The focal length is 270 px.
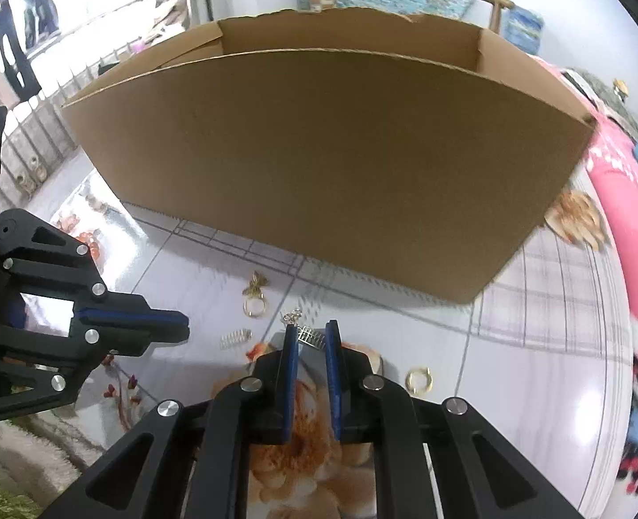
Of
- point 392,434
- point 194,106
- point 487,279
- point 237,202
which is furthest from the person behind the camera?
point 237,202

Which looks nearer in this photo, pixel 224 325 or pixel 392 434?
pixel 392 434

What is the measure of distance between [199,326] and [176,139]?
99 mm

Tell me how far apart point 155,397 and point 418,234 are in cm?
15.6

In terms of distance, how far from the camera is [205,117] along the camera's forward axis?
0.292 feet

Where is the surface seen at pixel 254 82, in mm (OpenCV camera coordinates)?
(-20, -55, 70)

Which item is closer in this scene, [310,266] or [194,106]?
[194,106]

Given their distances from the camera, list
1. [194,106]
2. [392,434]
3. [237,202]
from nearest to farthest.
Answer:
1. [392,434]
2. [194,106]
3. [237,202]

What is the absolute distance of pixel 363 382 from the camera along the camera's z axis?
0.259 feet

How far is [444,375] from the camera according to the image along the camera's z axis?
0.378 ft

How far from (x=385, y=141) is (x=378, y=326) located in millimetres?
91

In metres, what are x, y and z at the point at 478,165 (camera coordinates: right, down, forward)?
(0.047, -0.028, 0.067)

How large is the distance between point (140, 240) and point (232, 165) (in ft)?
0.402

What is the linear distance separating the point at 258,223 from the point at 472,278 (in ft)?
0.374

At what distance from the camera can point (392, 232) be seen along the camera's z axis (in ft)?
0.359

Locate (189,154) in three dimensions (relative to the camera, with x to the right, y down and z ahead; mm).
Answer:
(-61, -51, 113)

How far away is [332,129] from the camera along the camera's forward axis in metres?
0.078

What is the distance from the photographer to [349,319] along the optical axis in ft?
0.448

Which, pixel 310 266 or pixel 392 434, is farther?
pixel 310 266

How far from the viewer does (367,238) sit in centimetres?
12.0

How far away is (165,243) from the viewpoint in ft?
0.568

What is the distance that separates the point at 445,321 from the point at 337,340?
6.4cm

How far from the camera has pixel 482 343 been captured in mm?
120
